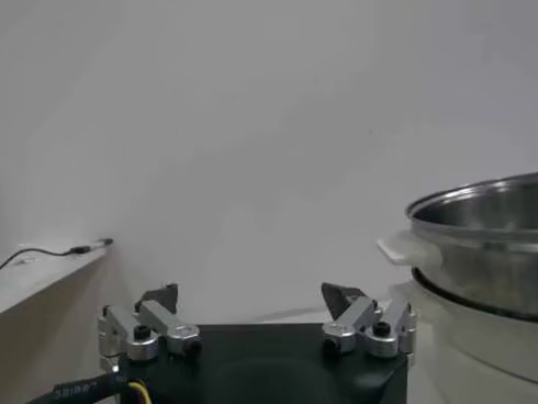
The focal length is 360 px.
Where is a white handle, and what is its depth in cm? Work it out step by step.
Position in the image: (407, 251)
Edge pixels: (379, 249), (437, 249)
Size in pixels = 437 - 379 = 58 px
True size ≈ 5.6 cm
Depth = focal length · true size / size in pixels = 360 · 5.6 / 58 = 34.8 cm
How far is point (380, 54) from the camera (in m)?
0.640
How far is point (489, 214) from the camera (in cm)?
46.5
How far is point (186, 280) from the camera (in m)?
0.729
